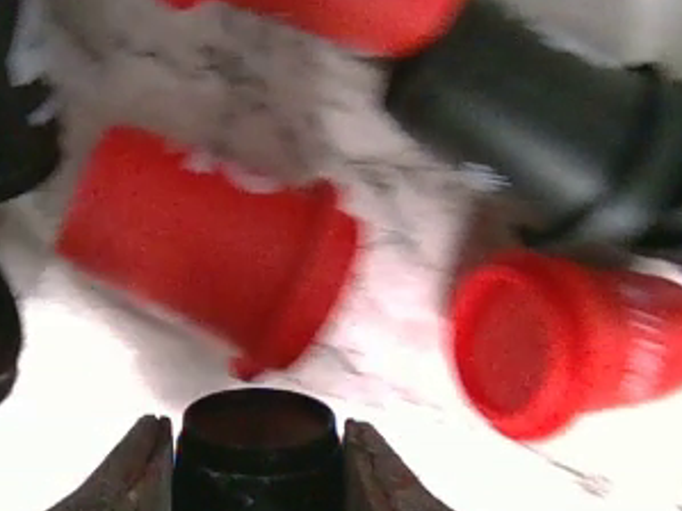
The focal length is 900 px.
> Which one's further back, the point at 1,103 or the point at 594,457?
[a] the point at 594,457
[b] the point at 1,103
[a] the point at 594,457
> Report the depth value at the point at 555,402.
[a] 25 inches
[b] 6 inches
[c] 12 inches
[d] 50 inches
[b] 6 inches
> What is the true 3D distance from the point at 655,295 to the point at 591,320?
[a] 2 inches
[b] 9 inches
[c] 4 inches
[d] 1 inch
[d] 1 inch
> Estimate how far from the lens the point at 655,295 is.
[a] 7 inches
[b] 12 inches
[a] 7 inches
> Any idea how far the point at 555,402 is from the point at 1,103?
[a] 7 inches
[b] 2 inches
[c] 4 inches
[c] 4 inches
> Given 4 inches, is the point at 391,179 nearer the camera than that?
[a] No
[b] Yes
[a] No
> What distance is the point at 591,320 from the camera at?
[a] 6 inches
[b] 1 inch
[c] 3 inches
[a] 6 inches
> Are the camera and the point at 256,420 separated by more than 4 inches?
[a] Yes
[b] No
[a] Yes
